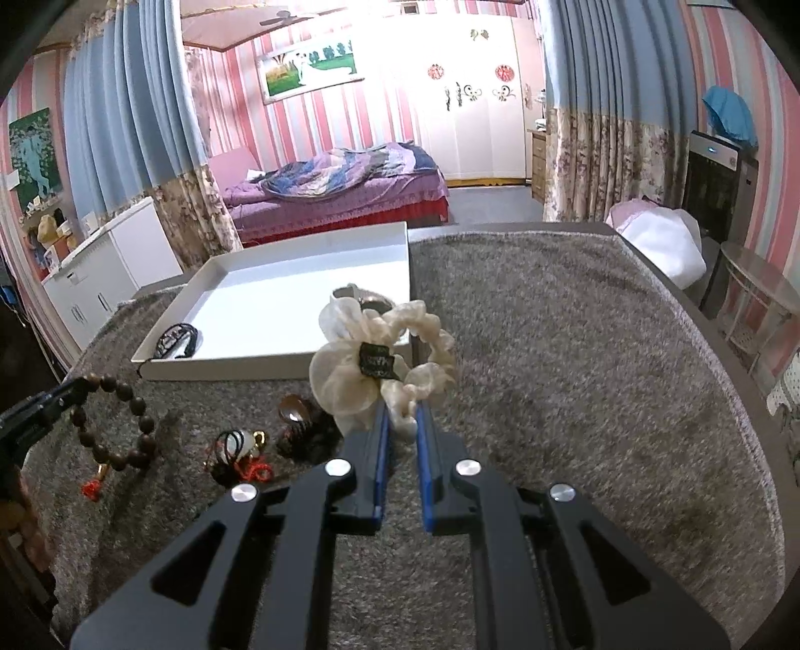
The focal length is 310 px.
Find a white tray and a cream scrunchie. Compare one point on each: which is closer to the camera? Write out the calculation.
White tray: pixel (254, 305), depth ≈ 36.0 cm
Cream scrunchie: pixel (345, 393), depth ≈ 12.6 cm
Compare the depths: 12.6 < 36.0
Answer: cream scrunchie
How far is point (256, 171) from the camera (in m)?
3.346
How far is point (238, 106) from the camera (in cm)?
291.9
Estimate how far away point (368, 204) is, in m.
2.035
